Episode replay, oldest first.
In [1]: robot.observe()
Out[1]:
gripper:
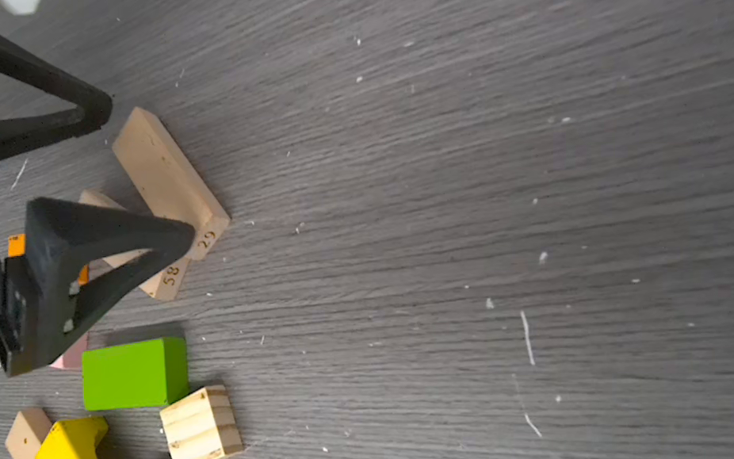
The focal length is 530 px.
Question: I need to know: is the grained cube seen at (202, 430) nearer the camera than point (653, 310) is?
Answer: No.

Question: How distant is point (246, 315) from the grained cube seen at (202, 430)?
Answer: ~50 millimetres.

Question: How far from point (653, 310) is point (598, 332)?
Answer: ~15 millimetres.

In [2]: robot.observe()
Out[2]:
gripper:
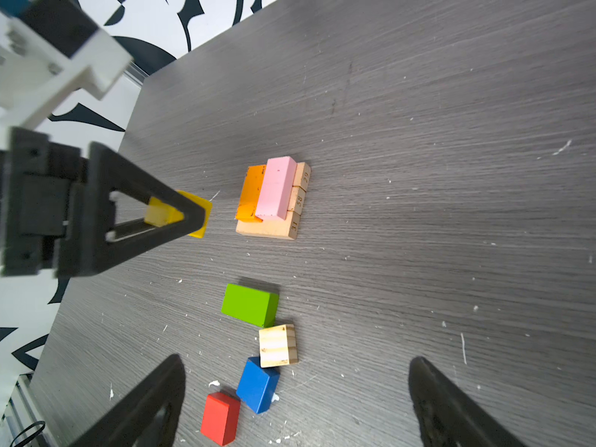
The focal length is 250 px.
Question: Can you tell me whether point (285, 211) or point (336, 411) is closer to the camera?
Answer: Point (336, 411).

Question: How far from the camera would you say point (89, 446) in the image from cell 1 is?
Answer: ~233 millimetres.

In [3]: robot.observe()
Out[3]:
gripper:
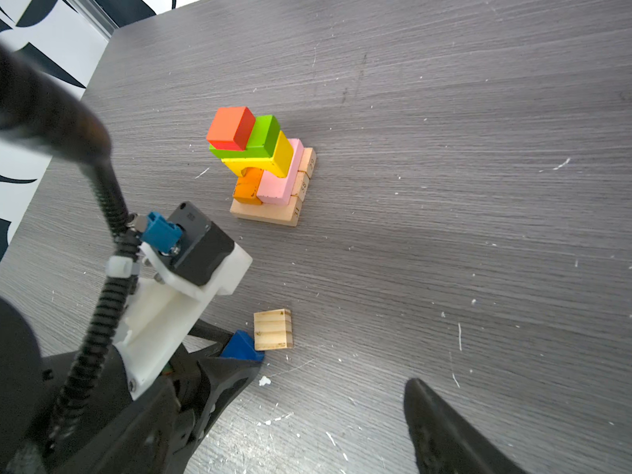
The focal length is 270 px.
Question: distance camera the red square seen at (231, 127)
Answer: ~205 millimetres.

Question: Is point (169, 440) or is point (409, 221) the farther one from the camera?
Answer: Point (409, 221).

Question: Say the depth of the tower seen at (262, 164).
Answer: ~232 millimetres.

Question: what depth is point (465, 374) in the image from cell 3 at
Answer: ~185 millimetres.

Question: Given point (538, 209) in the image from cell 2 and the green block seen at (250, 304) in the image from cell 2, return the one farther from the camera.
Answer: The green block seen at (250, 304) in the image from cell 2.

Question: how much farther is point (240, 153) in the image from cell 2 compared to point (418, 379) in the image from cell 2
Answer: ~259 millimetres.

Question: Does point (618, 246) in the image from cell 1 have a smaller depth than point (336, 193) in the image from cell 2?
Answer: Yes.

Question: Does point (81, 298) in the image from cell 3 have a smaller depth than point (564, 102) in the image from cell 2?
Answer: No.

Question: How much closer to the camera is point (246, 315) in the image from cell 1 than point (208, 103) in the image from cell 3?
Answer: 143 millimetres.

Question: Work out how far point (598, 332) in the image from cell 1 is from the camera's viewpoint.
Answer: ~173 millimetres.

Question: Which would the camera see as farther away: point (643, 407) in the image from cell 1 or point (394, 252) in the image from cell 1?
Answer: Point (394, 252) in the image from cell 1.

